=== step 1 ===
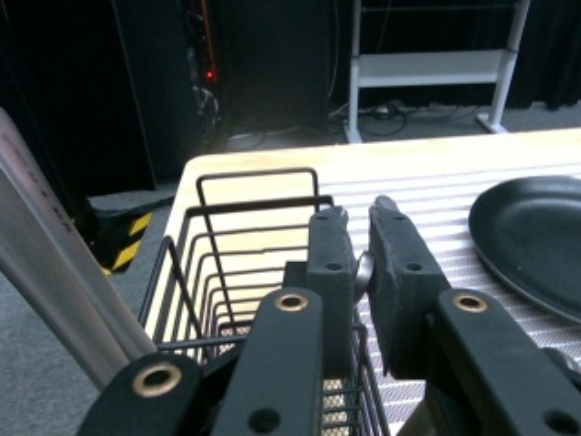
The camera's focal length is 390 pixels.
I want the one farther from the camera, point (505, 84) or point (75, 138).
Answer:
Point (505, 84).
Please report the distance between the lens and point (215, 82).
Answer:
6.1 feet.
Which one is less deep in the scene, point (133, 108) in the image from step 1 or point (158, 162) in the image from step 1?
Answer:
Point (133, 108) in the image from step 1.
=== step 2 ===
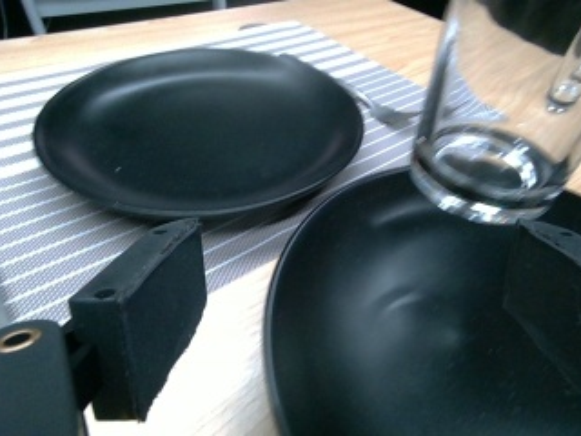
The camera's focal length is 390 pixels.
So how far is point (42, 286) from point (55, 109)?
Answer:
0.4 feet.
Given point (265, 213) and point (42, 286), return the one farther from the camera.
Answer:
Point (265, 213).
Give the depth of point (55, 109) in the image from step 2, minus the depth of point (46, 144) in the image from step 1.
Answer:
-2.9 feet.
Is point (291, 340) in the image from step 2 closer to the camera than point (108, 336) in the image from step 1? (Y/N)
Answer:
N.
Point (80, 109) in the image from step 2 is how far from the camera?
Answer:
0.9 feet.
